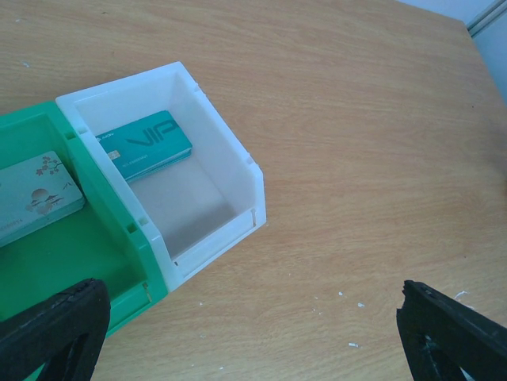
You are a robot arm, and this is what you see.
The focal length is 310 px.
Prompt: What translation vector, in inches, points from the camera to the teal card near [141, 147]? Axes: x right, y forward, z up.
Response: (-4.5, 12.6, 1.7)

